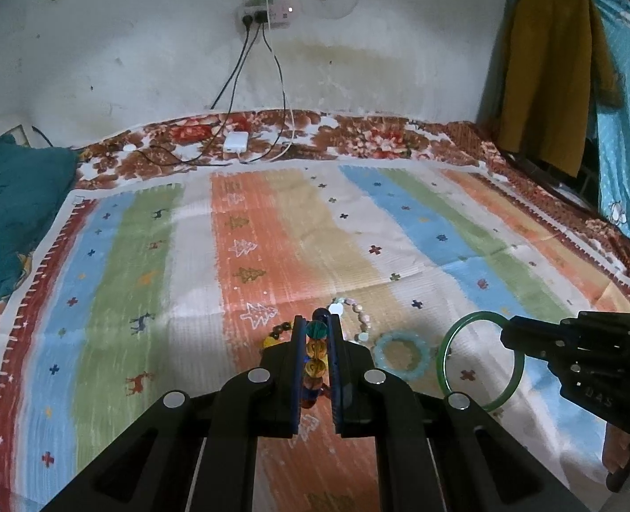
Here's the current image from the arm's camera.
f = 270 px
How far into the scene is point <136, 220>, counting from the camera?
=> roughly 0.430 metres
What's the range from the camera to point <333, 229>?
=> roughly 0.456 metres
Next: point <483, 224> or point <312, 139>, which is closer to the camera?
=> point <483, 224>
Which is the more faraway one, point <487, 240> or point <480, 211>?
=> point <480, 211>
Distance of point <487, 240> relative to point <480, 211>?
=> roughly 0.142 metres
Let me know the depth of point <251, 175>.
=> roughly 0.593 metres
